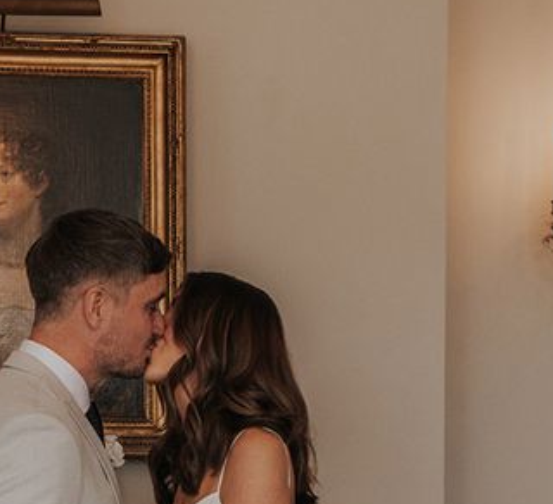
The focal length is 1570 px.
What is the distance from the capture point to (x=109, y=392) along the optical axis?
3603 millimetres

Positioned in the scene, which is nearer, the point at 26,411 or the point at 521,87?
the point at 26,411

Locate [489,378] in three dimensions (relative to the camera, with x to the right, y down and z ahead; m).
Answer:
(0.57, 0.34, 4.17)

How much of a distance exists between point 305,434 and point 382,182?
1.16 meters

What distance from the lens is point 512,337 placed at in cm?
420

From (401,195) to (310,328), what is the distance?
389 millimetres

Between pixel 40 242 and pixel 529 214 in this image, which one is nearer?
pixel 40 242

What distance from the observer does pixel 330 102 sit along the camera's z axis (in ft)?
12.4

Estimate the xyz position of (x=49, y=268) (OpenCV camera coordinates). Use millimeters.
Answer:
(-383, 27, 2634)

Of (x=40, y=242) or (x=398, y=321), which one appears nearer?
(x=40, y=242)

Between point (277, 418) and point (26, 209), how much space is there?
3.78 feet

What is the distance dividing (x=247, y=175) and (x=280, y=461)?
1.21 meters

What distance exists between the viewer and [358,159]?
378 centimetres

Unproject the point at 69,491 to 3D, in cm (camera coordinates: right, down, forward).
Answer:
(-33, 38, 244)

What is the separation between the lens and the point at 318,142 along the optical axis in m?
3.78

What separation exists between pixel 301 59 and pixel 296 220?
38cm

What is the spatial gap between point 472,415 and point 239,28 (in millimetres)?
1198

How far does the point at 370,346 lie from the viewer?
3.75 m

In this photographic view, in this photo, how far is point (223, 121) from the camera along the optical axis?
3.75m

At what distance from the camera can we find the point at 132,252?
2.64 m

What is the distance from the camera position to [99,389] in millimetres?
3599
